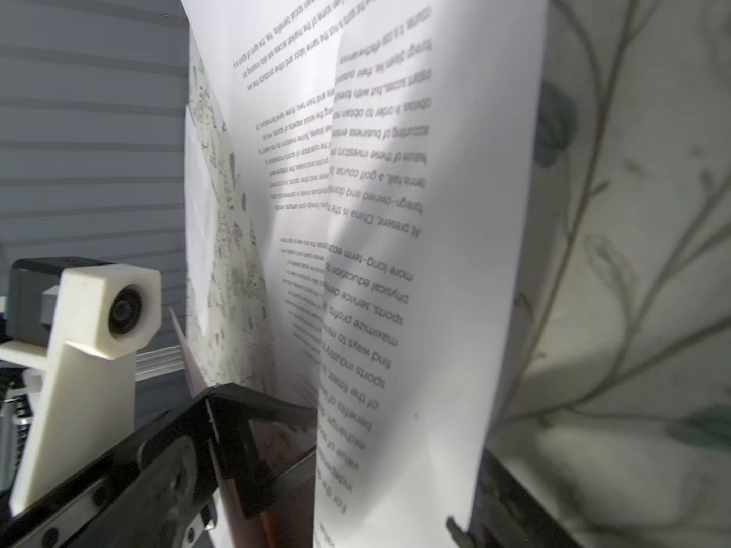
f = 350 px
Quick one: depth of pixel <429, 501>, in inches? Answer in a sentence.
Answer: The estimated depth of pixel <429, 501> from the camera is 4.1 inches.
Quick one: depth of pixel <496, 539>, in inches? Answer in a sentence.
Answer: The estimated depth of pixel <496, 539> from the camera is 3.4 inches.
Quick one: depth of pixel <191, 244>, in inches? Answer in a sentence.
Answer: The estimated depth of pixel <191, 244> from the camera is 21.5 inches.
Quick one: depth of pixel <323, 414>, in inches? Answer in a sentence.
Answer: The estimated depth of pixel <323, 414> from the camera is 5.2 inches.
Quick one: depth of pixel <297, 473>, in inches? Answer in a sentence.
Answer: The estimated depth of pixel <297, 473> from the camera is 7.1 inches.
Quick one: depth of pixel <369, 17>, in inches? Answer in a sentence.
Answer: The estimated depth of pixel <369, 17> from the camera is 4.2 inches.
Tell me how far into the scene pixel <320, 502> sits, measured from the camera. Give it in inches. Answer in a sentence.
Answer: Seen from the camera, pixel <320, 502> lies at a depth of 5.2 inches.
